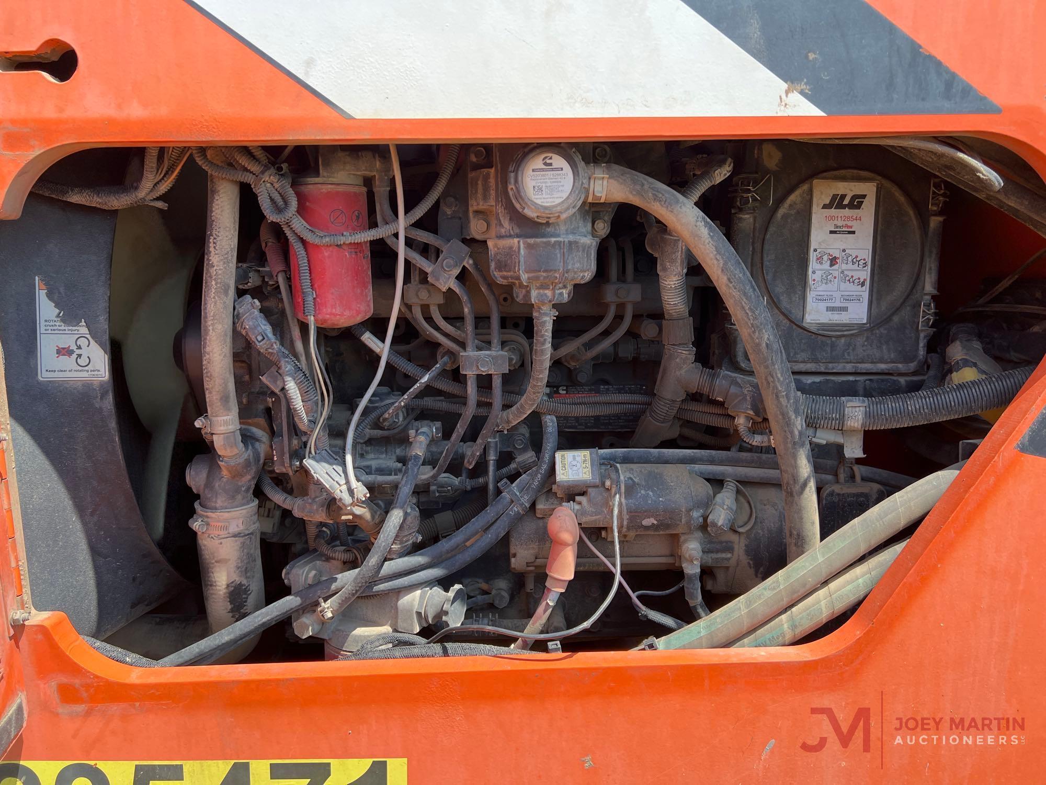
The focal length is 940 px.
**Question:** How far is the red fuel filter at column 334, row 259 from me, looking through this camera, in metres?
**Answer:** Around 1.047 m.

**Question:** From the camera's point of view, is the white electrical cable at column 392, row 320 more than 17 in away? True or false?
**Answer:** true

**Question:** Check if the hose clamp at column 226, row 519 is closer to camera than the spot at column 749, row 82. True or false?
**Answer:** false

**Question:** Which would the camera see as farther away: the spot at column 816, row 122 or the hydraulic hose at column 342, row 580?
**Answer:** The hydraulic hose at column 342, row 580 lies farther out.

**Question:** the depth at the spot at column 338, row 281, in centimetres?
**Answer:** Looks like 105.3 cm.

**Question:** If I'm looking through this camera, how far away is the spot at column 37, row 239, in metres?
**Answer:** Close to 0.999 m.

